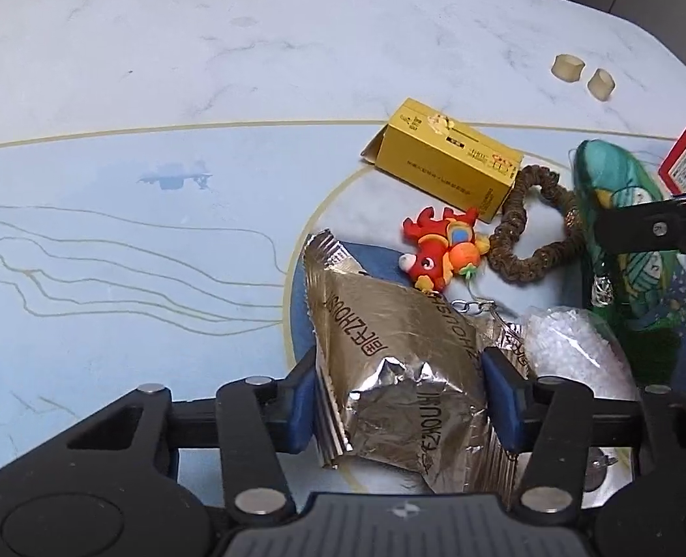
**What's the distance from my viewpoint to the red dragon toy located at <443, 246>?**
Approx. 22.2cm

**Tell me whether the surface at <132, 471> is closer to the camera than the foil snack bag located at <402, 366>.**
Yep

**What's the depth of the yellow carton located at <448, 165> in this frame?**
Approx. 23.6cm

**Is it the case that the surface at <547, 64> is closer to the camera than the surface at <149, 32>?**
Nope

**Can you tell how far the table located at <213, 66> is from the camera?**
Approx. 29.7cm

